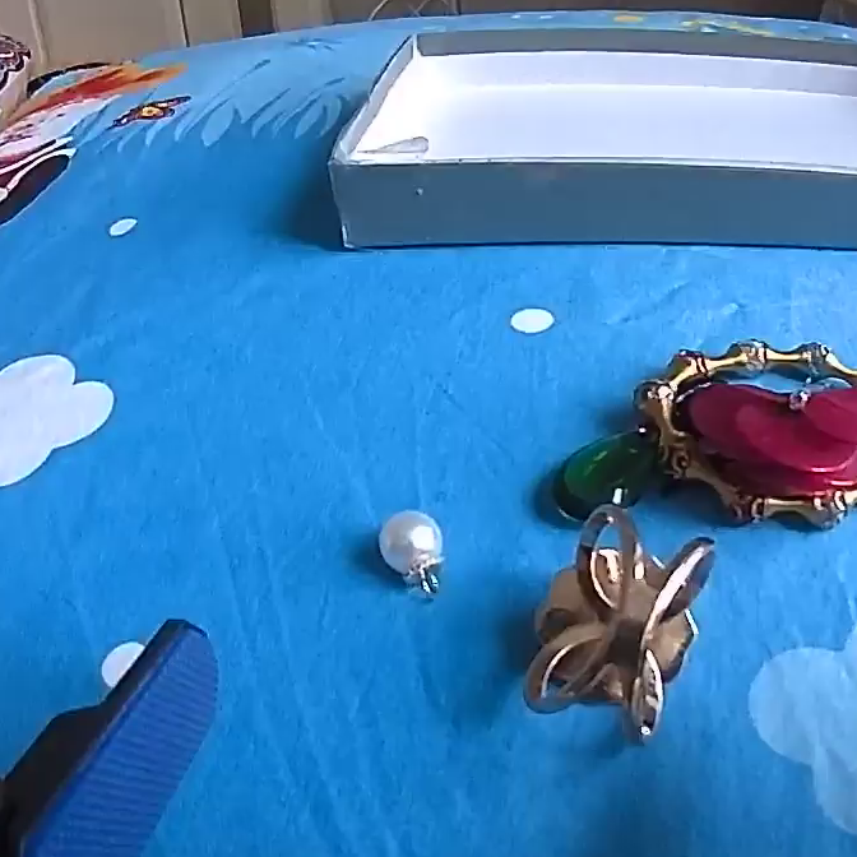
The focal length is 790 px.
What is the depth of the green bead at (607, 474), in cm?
19.4
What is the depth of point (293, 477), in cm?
19.1
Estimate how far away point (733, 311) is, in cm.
23.8
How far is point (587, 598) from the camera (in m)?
0.14
